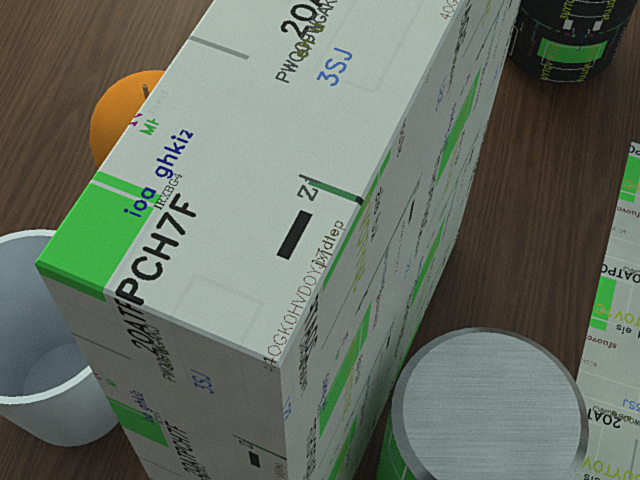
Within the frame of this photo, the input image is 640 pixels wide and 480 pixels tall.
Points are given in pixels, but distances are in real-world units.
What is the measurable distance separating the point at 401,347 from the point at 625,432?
0.124 metres

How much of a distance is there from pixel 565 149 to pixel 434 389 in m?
0.241

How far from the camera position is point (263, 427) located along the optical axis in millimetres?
212

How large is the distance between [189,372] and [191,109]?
0.057 m

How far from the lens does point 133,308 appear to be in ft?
0.600

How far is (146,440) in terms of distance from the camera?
27.4 centimetres

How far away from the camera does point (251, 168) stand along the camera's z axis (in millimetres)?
197

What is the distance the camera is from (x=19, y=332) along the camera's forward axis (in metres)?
0.448

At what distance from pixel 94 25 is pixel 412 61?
420 mm

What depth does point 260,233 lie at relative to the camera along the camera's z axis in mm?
189

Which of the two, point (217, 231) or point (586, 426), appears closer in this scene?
point (217, 231)

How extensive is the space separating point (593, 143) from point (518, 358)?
0.747 feet

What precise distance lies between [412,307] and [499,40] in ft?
0.411

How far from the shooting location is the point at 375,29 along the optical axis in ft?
0.710

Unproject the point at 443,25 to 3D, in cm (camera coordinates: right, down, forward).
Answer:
(2.9, -5.0, 21.7)

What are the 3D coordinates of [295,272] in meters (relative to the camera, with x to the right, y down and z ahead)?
(-0.005, 0.006, 0.185)

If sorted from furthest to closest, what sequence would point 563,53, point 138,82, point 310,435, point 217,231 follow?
point 563,53 → point 138,82 → point 310,435 → point 217,231

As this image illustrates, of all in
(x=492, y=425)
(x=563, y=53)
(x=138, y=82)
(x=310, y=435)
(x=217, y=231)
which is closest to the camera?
(x=217, y=231)

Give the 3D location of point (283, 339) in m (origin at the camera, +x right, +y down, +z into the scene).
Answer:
(-0.007, 0.019, 0.177)

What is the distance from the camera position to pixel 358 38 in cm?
21.5

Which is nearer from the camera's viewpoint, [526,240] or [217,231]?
[217,231]

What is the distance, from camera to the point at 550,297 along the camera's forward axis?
19.49 inches

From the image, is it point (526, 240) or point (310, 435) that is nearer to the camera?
point (310, 435)
